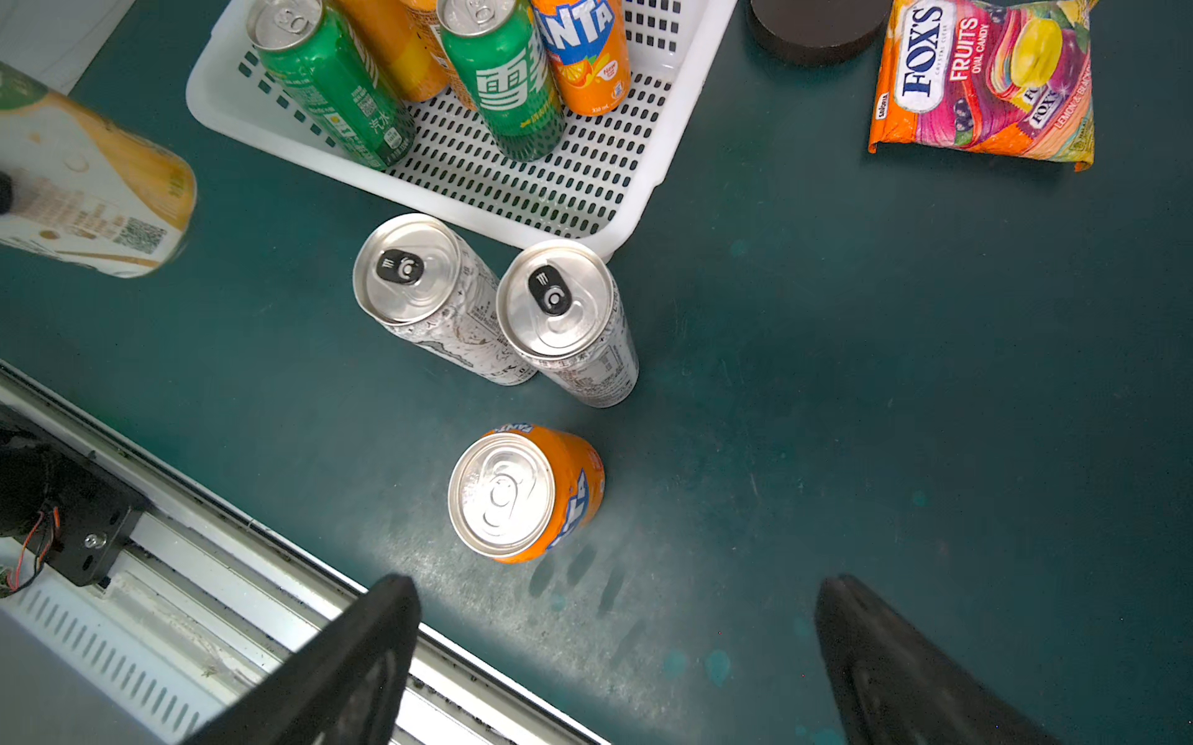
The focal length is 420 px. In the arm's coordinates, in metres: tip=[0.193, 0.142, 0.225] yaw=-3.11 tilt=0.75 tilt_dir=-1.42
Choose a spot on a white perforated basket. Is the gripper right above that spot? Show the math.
White perforated basket: at (452, 201)
Going straight down, the gripper lands at: (641, 528)
Gap right in the image ≈ -0.108 m
Gap up in the image ≈ 0.181 m
Image right, in the arm's axes = (cos(yaw), sin(yaw)) = (cos(-3.11), sin(-3.11)) = (-1.000, -0.032)
Image up, in the arm's axes = (-sin(yaw), cos(yaw)) = (0.032, -1.000)
Move = gap right × image right + gap up × image up = -0.108 × (-1.000, -0.032) + 0.181 × (0.032, -1.000) = (0.114, -0.178) m
New position = tip + move = (0.193, 0.142) + (0.114, -0.178) = (0.307, -0.036) m
Distance to move = √(0.114² + (-0.178)²) = 0.211 m
Lined up (within 0.02 m)? 0.211 ≥ 0.02, so no
